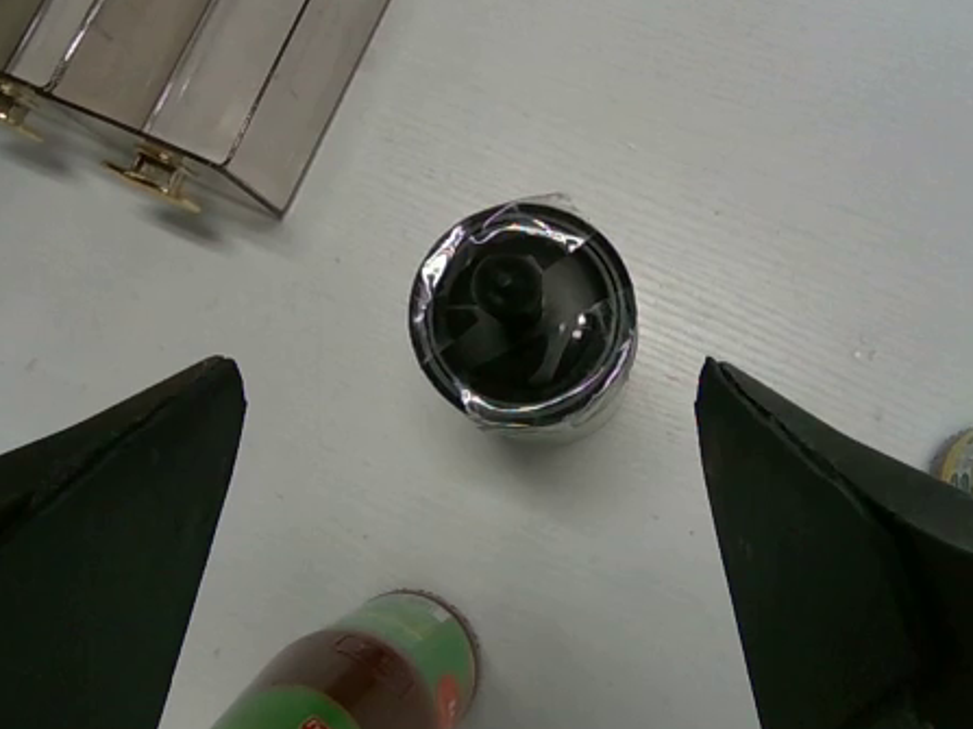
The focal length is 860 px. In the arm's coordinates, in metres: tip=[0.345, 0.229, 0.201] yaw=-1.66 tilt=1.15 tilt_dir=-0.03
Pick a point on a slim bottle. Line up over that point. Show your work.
Slim bottle: pixel (351, 714)
Where the gripper would land: (517, 424)
Gap right in the image ~ -0.037 m
Gap up in the image ~ -0.069 m
Image right, in the arm's axes = (cos(yaw), sin(yaw)) = (cos(-1.66), sin(-1.66)) = (-0.089, -0.996)
Image up, in the arm's axes = (-sin(yaw), cos(yaw)) = (0.996, -0.089)
Move = gap right * image right + gap up * image up = -0.037 * (-0.089, -0.996) + (-0.069) * (0.996, -0.089) = (-0.065, 0.043) m
Goal = tip + move = (0.345, 0.229) + (-0.065, 0.043) = (0.280, 0.272) m
Distance to move = sqrt((-0.065)**2 + 0.043**2) = 0.078 m
Lined up to begin with (within 0.02 m)? 0.078 >= 0.02, so no
